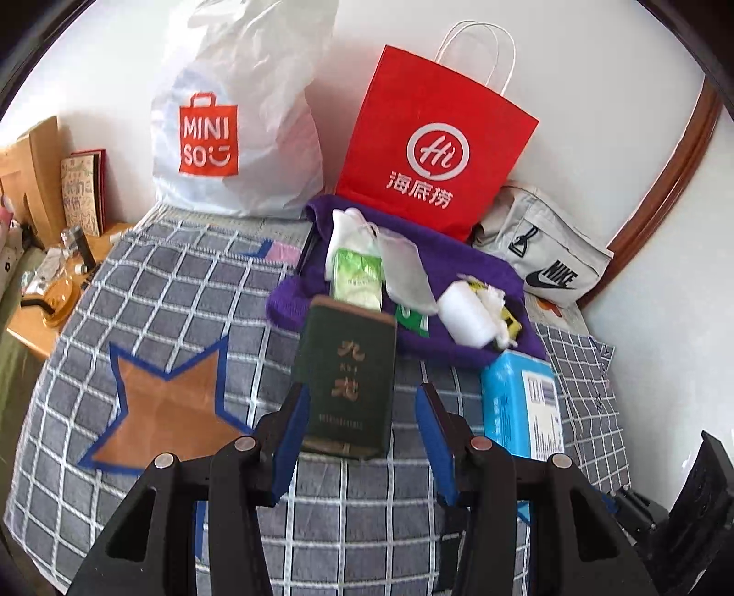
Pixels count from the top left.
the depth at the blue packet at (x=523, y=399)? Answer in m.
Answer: 0.251
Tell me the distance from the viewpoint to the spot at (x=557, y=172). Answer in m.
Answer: 0.420
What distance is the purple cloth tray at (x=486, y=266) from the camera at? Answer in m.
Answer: 0.437
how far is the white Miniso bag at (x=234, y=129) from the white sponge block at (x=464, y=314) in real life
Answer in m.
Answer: 0.333
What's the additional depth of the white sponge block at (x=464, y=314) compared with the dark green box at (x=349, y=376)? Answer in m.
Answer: 0.118
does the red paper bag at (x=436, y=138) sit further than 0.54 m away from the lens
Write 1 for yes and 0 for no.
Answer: 0
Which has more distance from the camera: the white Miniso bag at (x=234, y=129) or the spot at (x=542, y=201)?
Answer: spot at (x=542, y=201)
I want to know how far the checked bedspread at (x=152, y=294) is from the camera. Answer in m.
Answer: 0.245
